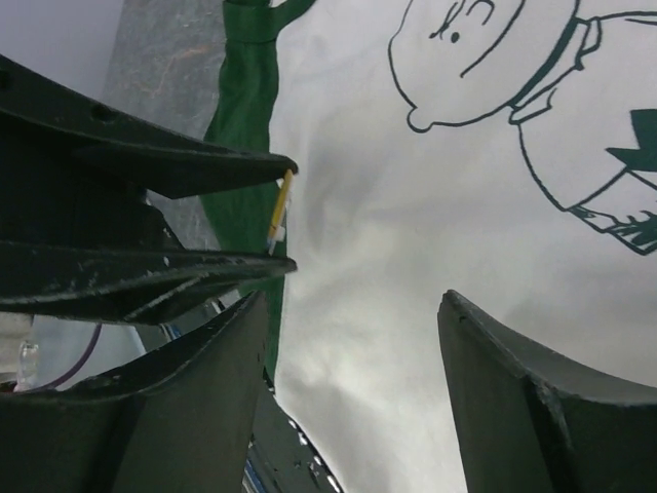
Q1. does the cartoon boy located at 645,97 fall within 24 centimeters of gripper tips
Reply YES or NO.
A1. YES

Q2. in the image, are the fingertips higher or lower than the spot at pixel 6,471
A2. higher

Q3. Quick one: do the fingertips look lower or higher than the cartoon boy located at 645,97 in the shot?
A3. lower

